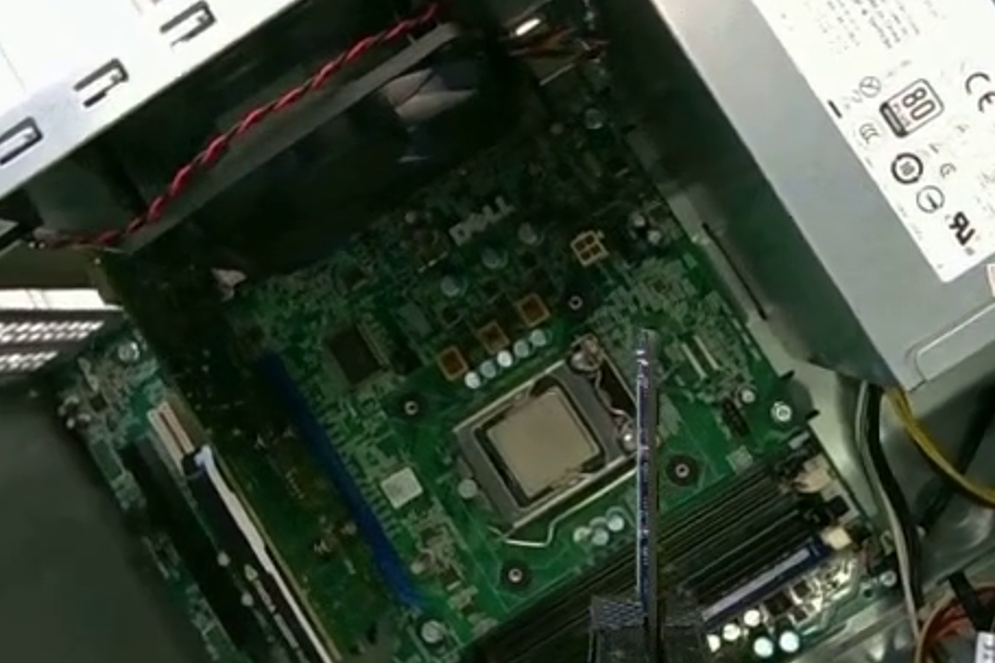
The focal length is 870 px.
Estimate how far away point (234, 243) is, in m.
0.235
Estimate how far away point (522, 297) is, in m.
0.328
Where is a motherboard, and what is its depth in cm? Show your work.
Pixel: (365, 450)
Edge pixels: (164, 575), (752, 336)
Apparent size = sqrt((752 - 164)^2 + (575 - 336)^2) = 635 px
True size: about 24.6 cm
Distance from the camera = focal length * true size / apparent size = 870 * 24.6 / 635 = 33.7 cm
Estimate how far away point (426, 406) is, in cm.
33.1
